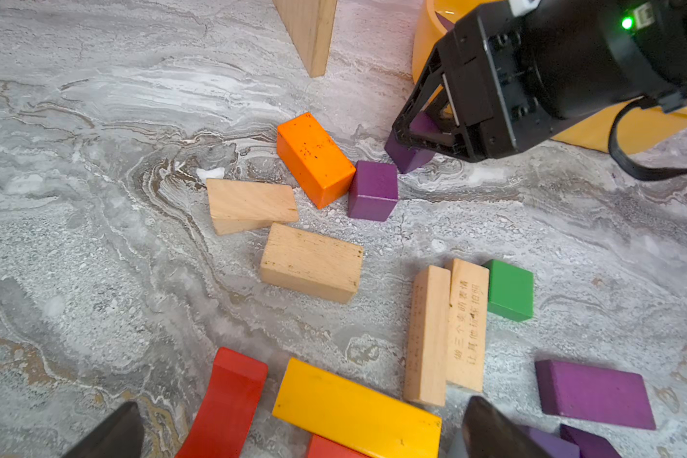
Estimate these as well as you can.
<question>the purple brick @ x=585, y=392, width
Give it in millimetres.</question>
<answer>30mm</answer>
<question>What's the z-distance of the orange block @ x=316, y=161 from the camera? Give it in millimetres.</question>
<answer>229mm</answer>
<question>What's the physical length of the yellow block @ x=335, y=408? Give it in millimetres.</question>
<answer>90mm</answer>
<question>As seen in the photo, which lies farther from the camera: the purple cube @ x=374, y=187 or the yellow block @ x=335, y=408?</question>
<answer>the purple cube</answer>
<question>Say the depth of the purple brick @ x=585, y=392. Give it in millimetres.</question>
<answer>197mm</answer>
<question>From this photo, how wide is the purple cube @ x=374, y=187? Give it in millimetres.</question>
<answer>33mm</answer>
